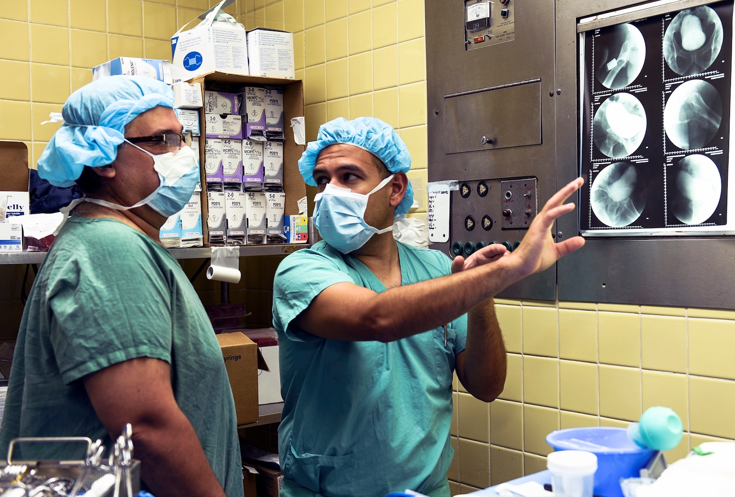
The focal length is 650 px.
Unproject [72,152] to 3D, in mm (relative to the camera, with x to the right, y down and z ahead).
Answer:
(-589, -192, 1309)

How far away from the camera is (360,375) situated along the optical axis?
1.56 meters

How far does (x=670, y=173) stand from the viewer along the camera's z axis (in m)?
1.82

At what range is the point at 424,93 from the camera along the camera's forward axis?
2.47 meters

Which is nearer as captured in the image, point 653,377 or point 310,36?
point 653,377

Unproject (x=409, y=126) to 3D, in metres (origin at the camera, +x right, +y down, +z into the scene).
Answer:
(0.16, -0.47, 2.53)

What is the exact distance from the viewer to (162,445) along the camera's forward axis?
1.20 m

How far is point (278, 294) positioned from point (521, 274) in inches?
23.5

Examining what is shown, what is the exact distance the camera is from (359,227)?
168cm

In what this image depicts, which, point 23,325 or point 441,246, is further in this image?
point 441,246

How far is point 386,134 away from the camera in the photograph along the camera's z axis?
178 cm

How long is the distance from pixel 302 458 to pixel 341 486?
115 mm

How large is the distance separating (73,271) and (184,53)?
1767 millimetres

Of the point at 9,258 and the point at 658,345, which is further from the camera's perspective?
the point at 9,258

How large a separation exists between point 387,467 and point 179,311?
0.61 meters

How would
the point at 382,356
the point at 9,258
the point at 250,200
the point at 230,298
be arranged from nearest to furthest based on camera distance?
the point at 382,356 < the point at 9,258 < the point at 250,200 < the point at 230,298

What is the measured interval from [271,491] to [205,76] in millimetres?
1703

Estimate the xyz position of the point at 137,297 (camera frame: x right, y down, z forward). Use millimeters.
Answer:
(-426, 91, 1210)

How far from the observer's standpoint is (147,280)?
124cm

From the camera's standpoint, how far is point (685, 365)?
182 centimetres

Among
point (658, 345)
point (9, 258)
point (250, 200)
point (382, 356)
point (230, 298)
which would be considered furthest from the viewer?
point (230, 298)

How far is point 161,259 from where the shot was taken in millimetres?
1321

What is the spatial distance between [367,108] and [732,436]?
174cm
